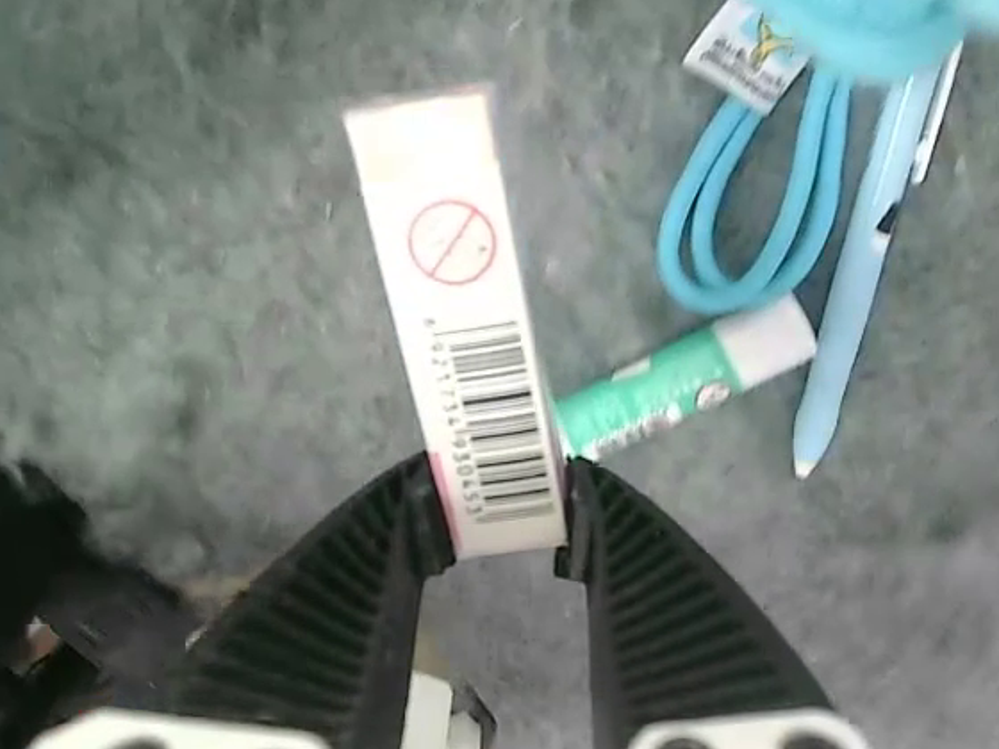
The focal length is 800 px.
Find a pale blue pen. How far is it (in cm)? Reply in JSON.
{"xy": [867, 263], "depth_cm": 20.7}
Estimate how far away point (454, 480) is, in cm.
11.5
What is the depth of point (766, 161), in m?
0.21
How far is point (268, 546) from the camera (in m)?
0.24
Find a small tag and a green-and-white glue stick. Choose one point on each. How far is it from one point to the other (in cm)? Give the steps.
Small tag: pixel (748, 50), depth ≈ 19.4 cm
Green-and-white glue stick: pixel (680, 382), depth ≈ 20.8 cm
Difference across the image ≈ 8.2 cm
Depth difference = 20.8 − 19.4 = 1.4 cm
Straight-line distance = √(difference across the image² + depth difference²) = √(8.2² + 1.4²) = 8.3 cm
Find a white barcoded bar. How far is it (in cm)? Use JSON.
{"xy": [455, 300], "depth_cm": 10.2}
